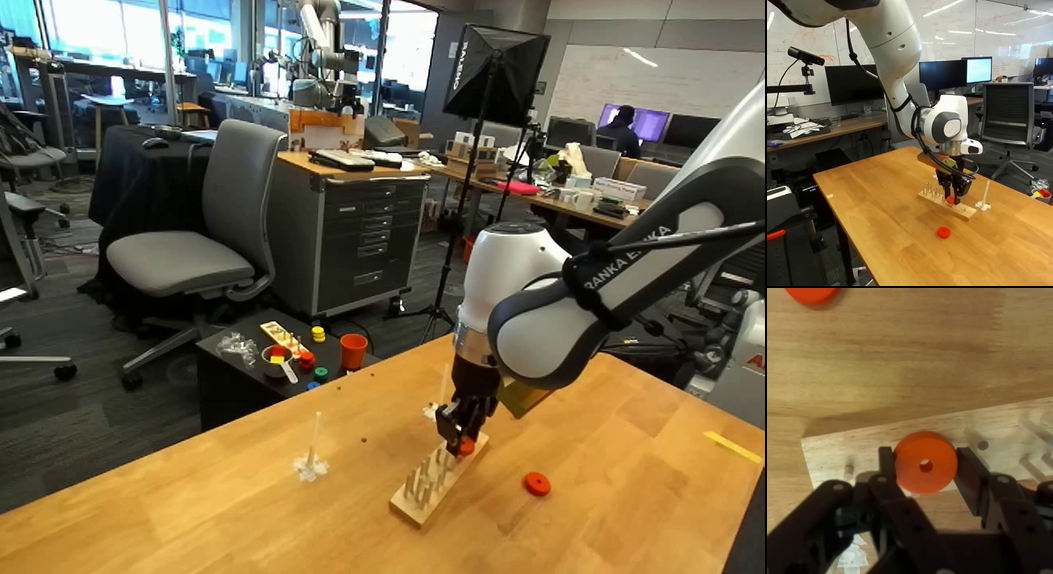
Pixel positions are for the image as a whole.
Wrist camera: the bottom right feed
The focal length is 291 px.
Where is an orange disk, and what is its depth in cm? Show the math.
Position in the image: (919, 450)
Opposite edges: (924, 430), (928, 494)
Apparent size = √((928 − 924)² + (494 − 430)²) = 64 px
Physical size ≈ 3.5 cm
Depth = focal length × physical size / apparent size = 291 × 3.5 / 64 = 15.9 cm
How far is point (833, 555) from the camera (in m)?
0.112
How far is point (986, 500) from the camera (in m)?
0.125
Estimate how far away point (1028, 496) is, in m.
0.121
